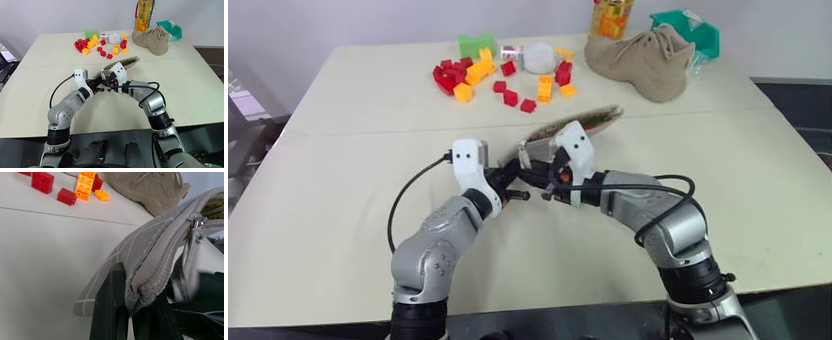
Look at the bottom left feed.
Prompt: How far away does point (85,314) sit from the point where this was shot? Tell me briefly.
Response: Point (85,314) lies at roughly 13.0 centimetres from the camera.

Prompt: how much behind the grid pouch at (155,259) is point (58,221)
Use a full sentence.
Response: Seen from the camera, point (58,221) lies further off than the grid pouch at (155,259) by about 16.5 centimetres.

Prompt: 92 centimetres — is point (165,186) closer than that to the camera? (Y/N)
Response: Y

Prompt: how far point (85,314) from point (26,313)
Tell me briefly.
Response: The estimated distance from point (26,313) to point (85,314) is 4.9 centimetres.

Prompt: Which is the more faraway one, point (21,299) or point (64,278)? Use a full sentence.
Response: Of point (21,299) and point (64,278), the one with the larger depth is point (64,278).

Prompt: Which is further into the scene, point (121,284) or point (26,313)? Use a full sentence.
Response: Looking at point (121,284) and point (26,313), the one further back is point (26,313).

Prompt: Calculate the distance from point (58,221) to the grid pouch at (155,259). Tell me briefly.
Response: Point (58,221) and the grid pouch at (155,259) are 20.3 centimetres apart.

